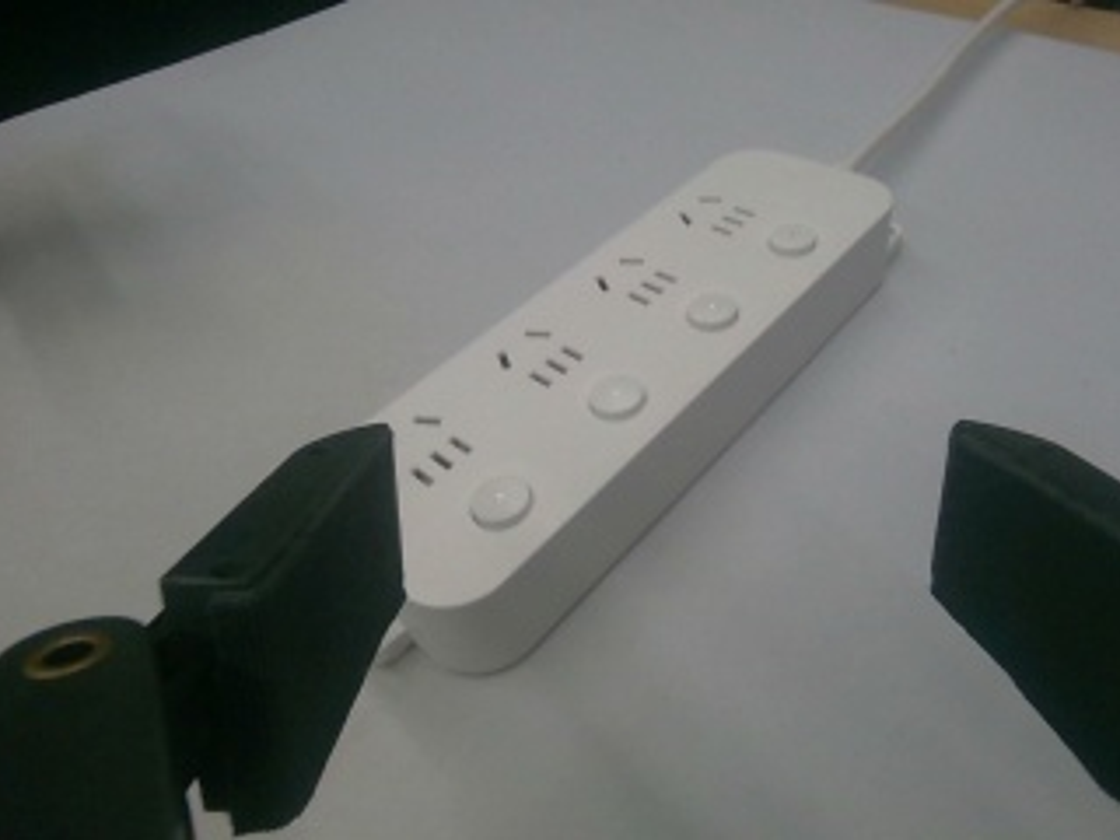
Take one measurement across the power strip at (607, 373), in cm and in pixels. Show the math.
Physical size ≈ 7.2 cm
Opposite edges: (532, 300), (706, 468)
Size in the image = √((706 − 532)² + (468 − 300)²) = 242 px
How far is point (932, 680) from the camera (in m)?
0.17
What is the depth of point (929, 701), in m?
0.17
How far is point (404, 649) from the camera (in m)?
0.19
